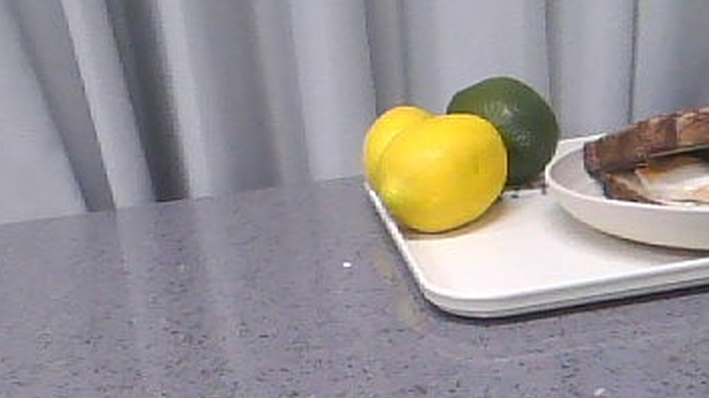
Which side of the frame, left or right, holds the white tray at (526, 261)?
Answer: Right.
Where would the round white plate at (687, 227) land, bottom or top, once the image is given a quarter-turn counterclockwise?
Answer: Top.
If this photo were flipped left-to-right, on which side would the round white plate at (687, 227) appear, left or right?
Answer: Left.
